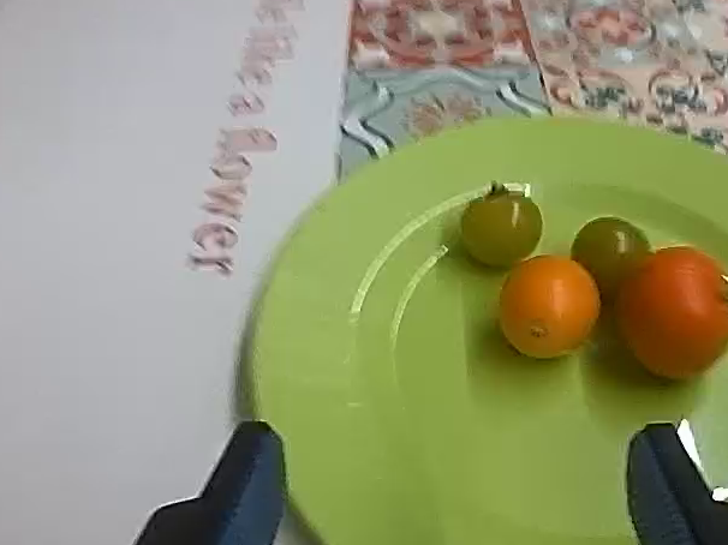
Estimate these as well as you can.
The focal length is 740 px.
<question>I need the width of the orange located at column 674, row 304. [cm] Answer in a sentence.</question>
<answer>The breadth of the orange located at column 674, row 304 is about 3.7 cm.</answer>
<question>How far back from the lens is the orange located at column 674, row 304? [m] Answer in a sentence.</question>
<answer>The orange located at column 674, row 304 sits 0.215 m from the camera.</answer>
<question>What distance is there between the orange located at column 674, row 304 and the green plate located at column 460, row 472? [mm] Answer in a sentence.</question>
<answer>A straight line from the orange located at column 674, row 304 to the green plate located at column 460, row 472 would be 81 mm long.</answer>
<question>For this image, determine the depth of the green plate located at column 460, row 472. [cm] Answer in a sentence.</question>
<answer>In camera coordinates, the green plate located at column 460, row 472 has a depth of 21.1 cm.</answer>
